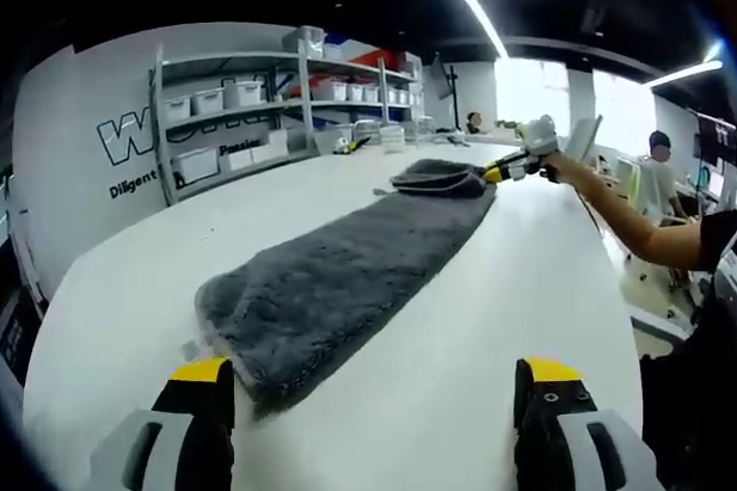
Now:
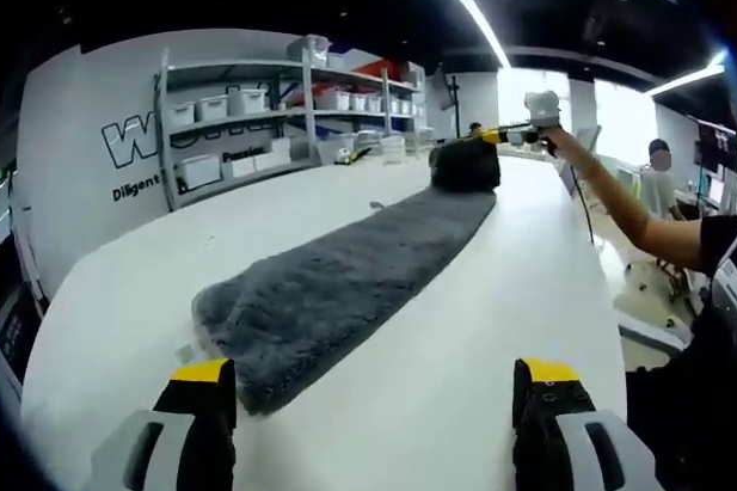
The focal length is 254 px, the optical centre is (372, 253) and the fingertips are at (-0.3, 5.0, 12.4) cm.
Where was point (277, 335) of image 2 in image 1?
[288, 327]
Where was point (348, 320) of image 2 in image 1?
[362, 309]
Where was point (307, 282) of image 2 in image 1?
[316, 271]
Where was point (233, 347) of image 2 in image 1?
[242, 341]
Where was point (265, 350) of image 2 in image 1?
[277, 343]
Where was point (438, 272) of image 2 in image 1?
[450, 259]
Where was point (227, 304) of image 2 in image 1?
[233, 296]
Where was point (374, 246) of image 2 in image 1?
[382, 233]
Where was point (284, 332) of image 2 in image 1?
[295, 324]
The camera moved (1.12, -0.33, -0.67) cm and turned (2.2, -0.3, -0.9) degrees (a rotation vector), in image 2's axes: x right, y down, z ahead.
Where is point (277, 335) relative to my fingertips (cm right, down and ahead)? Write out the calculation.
Match in image 1: (288, 327)
Lens distortion: too large to triangulate
Estimated depth ~ 17.0 cm
Right of the camera ~ -7.0 cm
Down from the camera ~ 6.0 cm
From the fingertips = (right, down, depth) - fingertips = (-7.0, 6.0, 17.0) - (-0.3, 5.0, 12.4) = (-6.7, 1.0, 4.6) cm
Is that point where the fingertips would close? no
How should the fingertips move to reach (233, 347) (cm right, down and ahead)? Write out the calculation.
Match in image 1: (242, 341)
Lens distortion: too large to triangulate
Estimated depth ~ 14.4 cm
Right of the camera ~ -9.4 cm
Down from the camera ~ 6.3 cm
From the fingertips = (right, down, depth) - fingertips = (-9.4, 6.3, 14.4) - (-0.3, 5.0, 12.4) = (-9.1, 1.3, 2.0) cm
Is that point where the fingertips would close? no
